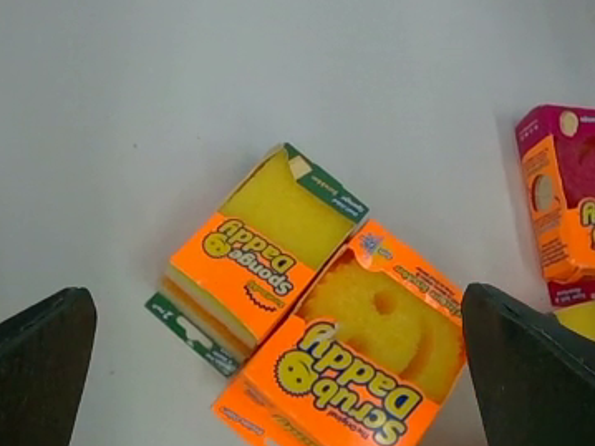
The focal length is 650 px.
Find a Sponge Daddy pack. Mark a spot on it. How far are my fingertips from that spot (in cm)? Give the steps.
Where the fingertips would meet: pixel (275, 303), depth ~ 14.9 cm
Sponge Daddy pack: pixel (342, 392), depth ~ 36.8 cm
Ahead = object depth - fingertip depth = 36.8 - 14.9 = 21.9 cm
Right of the fingertips ~ 3.9 cm
Down from the fingertips ~ 7.9 cm
Total distance = sqrt(ahead**2 + right**2 + down**2) = sqrt(21.9**2 + 3.9**2 + 7.9**2) = 23.6 cm
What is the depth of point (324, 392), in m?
0.366
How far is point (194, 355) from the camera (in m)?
0.399
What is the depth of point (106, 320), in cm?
39.4
